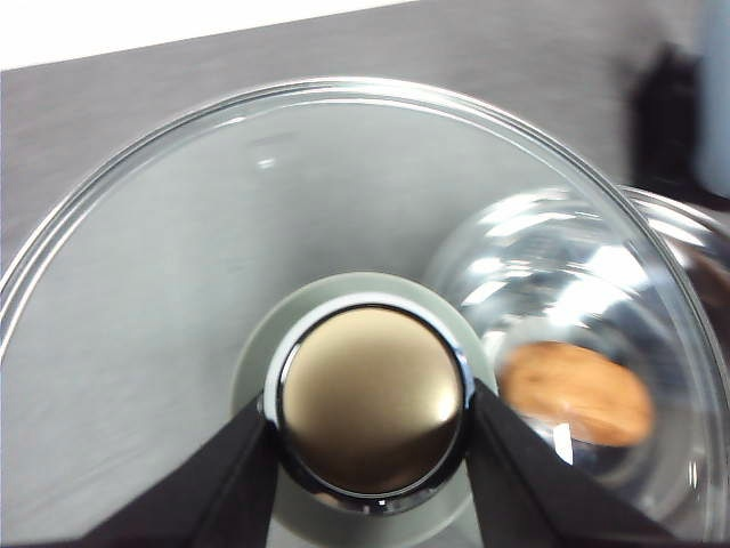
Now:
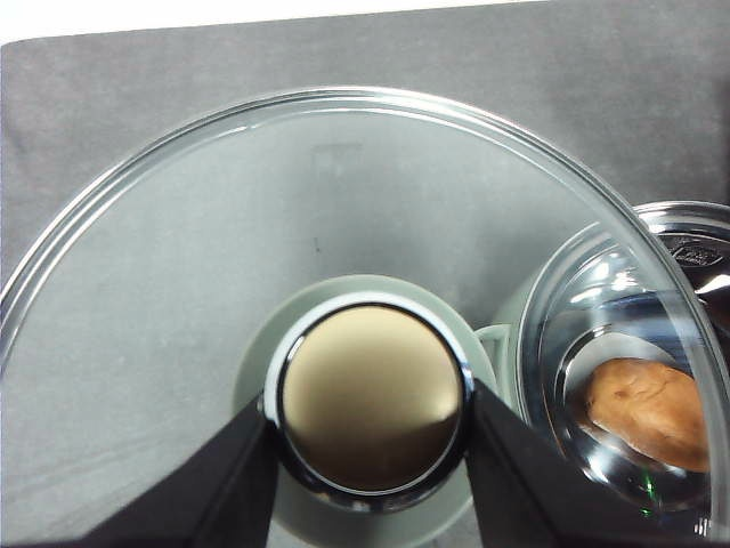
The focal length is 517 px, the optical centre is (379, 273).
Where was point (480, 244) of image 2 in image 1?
[397, 246]
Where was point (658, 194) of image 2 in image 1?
hidden
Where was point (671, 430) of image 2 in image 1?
[588, 410]
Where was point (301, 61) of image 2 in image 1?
[195, 80]
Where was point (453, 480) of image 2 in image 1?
on the gripper
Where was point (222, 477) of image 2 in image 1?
on the gripper
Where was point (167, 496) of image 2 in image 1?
on the gripper
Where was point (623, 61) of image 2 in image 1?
[517, 48]
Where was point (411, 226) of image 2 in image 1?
[325, 237]
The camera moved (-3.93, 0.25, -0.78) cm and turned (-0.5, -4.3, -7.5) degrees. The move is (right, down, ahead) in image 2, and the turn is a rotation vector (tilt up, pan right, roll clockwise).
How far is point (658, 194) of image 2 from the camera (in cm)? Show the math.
Same point in image 1: hidden, so can't triangulate
Depth ≈ 50.6 cm
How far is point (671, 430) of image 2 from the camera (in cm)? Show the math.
Same point in image 1: (588, 410)
Lens distortion: small
Corrected for the turn = (588, 410) rotated by (0.5, 4.3, 7.5) degrees = (614, 439)
Shift in x = 614 − 671 = -57 px
Pixels from centre = 614 − 379 = 235 px
Depth = (focal length × move right − pixels from centre × move ahead) ÷ shift = (517 × (-3.93) − 235 × (-0.78)) ÷ (-57) = (-2031.81 − (-183.3)) ÷ (-57) = -1848.51 ÷ (-57) = 32.4 cm
